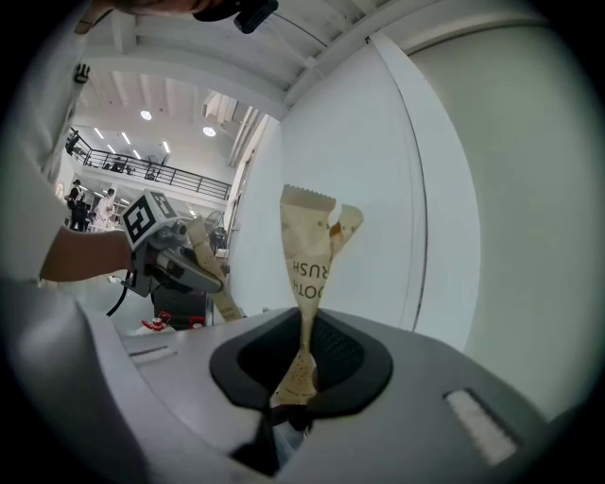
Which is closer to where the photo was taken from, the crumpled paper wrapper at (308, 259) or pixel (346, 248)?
the crumpled paper wrapper at (308, 259)

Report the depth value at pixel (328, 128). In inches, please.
23.2 inches

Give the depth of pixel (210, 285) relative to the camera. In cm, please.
18.5 centimeters

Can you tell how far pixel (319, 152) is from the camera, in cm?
60.0 centimeters

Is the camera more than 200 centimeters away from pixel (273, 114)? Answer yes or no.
no

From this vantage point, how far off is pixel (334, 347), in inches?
3.0 inches

